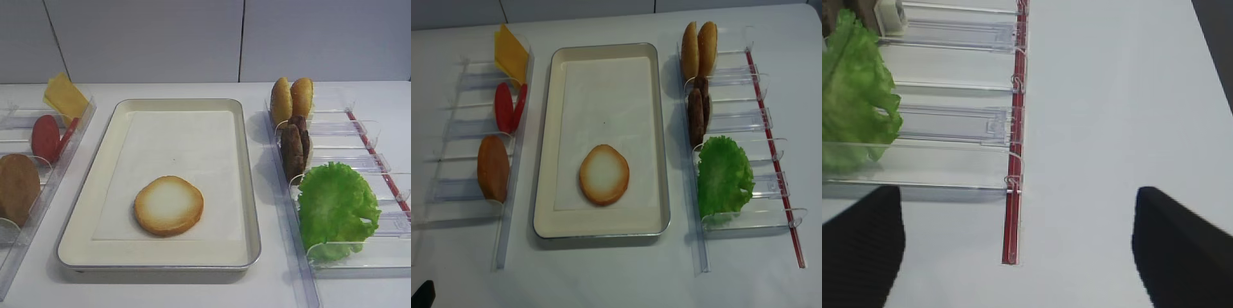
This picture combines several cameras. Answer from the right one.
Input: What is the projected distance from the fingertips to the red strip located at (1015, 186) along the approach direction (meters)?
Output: 0.171 m
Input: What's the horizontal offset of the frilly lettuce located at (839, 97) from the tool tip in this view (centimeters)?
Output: left: 13.1 cm
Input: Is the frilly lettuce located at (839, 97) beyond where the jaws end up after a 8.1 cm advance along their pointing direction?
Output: yes
